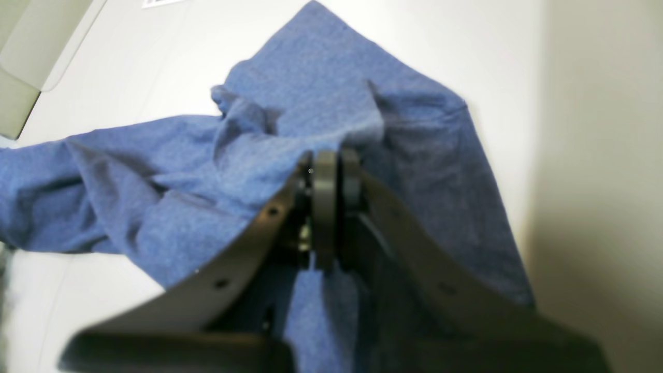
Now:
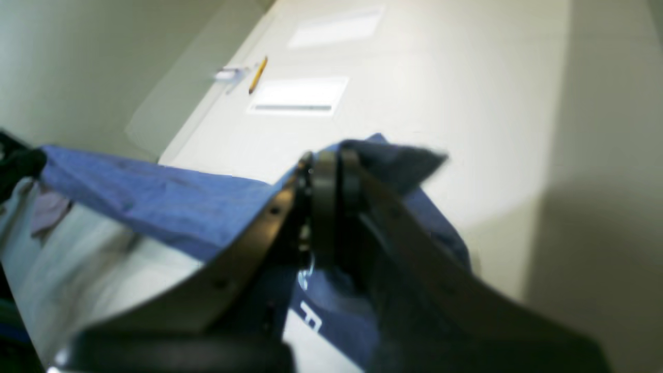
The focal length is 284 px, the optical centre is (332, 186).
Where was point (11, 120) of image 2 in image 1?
out of view
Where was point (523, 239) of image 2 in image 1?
[532, 64]
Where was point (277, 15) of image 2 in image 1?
out of view
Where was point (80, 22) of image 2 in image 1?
out of view
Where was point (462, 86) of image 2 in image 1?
out of view
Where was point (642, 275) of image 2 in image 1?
out of view
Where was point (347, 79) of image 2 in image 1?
out of view
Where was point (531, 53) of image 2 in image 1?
out of view
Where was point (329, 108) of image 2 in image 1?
out of view
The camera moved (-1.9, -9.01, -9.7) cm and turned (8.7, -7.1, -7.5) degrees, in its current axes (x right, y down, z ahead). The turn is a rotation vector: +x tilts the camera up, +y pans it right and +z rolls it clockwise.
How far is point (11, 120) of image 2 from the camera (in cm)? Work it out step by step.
In image 1: out of view, so can't triangulate
Depth ≈ 49.5 cm
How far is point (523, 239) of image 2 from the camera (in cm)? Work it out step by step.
In image 1: (532, 64)
Lens distortion: small
With the camera's turn undone = (532, 64) rotated by (-8.7, 7.1, 7.5) degrees = (591, 133)
Disparity in y = 133 - 239 = -106 px
Pixels from centre = 133 - 186 = -53 px
Depth = (focal length * move down - pixels from centre * move ahead) / disparity = (284 * (-9.01) - (-53) * (-9.7)) / (-106) = (-2558.84 - 514.1) / (-106) = -3072.94 / (-106) = 29.0 cm
